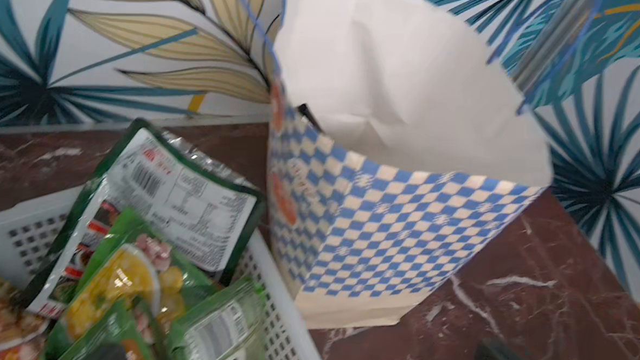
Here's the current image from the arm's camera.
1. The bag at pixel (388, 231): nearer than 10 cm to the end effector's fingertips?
no
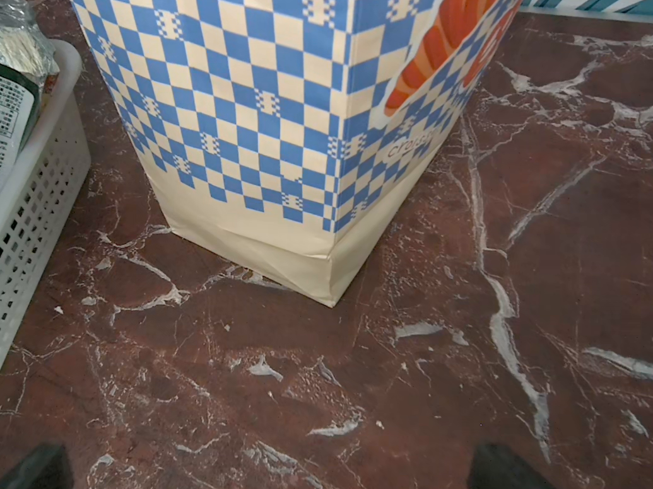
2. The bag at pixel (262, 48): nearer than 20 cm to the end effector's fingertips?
yes
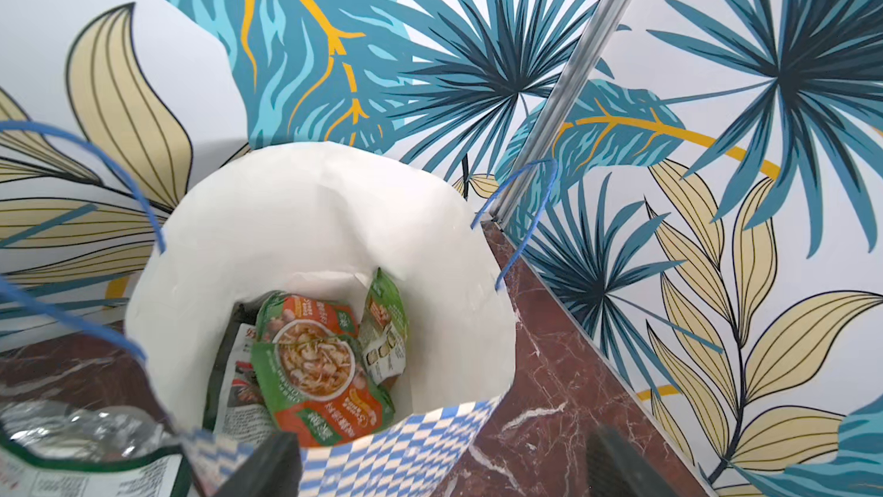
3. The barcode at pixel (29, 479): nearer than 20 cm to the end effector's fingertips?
no
